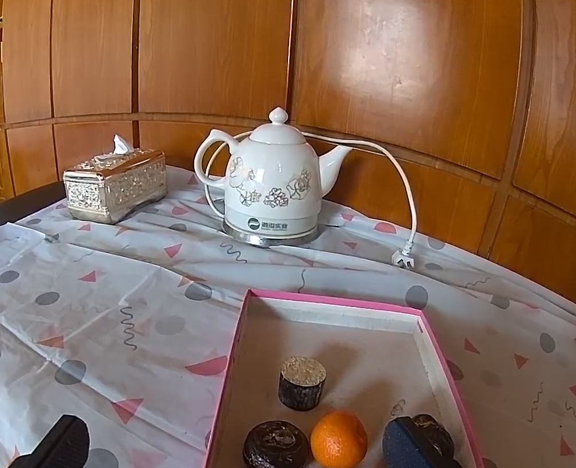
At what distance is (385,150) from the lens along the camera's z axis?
512 mm

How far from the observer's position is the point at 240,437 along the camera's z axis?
210 millimetres

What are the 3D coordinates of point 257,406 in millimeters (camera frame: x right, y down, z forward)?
(-20, 127, 238)

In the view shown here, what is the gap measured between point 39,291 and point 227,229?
0.285 meters

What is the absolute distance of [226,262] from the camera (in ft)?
1.428

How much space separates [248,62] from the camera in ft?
1.969

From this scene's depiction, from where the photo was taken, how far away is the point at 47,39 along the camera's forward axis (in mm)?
759

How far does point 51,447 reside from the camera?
63mm

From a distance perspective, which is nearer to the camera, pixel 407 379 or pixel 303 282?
pixel 407 379

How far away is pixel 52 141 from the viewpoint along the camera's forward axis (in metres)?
0.882

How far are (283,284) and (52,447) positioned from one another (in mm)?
345

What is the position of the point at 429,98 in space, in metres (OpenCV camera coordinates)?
(0.225, -0.222, 0.501)

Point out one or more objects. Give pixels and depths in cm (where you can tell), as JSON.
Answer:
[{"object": "cut dark stub", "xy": [302, 382], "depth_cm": 23.4}, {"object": "silver tissue box", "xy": [115, 187], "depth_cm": 52.9}, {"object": "white kettle", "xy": [273, 187], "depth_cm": 47.6}, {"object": "pink-rimmed tray", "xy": [233, 385]}]

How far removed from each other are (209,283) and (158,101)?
0.503 m

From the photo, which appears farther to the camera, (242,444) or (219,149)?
(219,149)

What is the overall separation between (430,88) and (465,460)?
49.9 centimetres

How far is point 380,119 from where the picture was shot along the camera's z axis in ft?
1.791

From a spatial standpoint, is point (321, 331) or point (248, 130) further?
point (248, 130)
